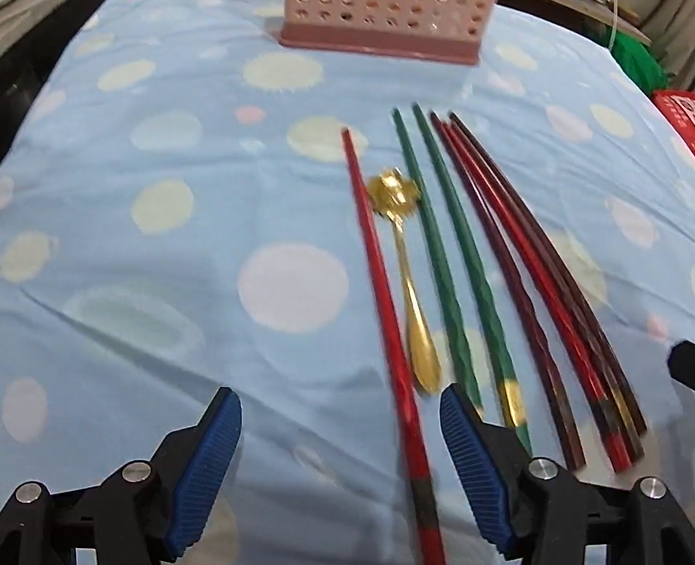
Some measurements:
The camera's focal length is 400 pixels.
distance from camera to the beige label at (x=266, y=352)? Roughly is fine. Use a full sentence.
I don't see the beige label anywhere in the frame.
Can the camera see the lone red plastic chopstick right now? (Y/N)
Y
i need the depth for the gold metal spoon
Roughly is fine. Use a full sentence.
The gold metal spoon appears at a camera distance of 19 cm.
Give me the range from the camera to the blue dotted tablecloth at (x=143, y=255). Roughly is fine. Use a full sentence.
The camera sees the blue dotted tablecloth at (x=143, y=255) at a depth of 18 cm.
